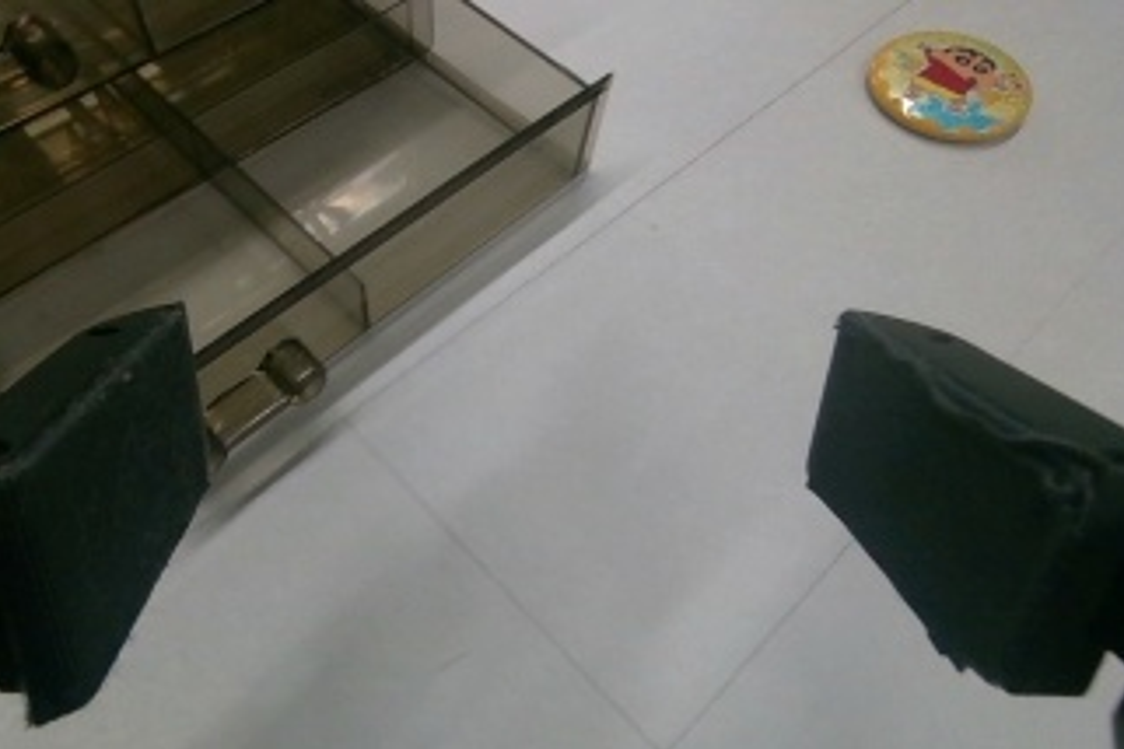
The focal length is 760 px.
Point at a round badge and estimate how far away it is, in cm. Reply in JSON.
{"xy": [947, 82], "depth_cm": 21.6}
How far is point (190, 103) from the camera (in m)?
0.207
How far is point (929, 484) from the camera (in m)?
0.077
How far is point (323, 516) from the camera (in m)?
0.157
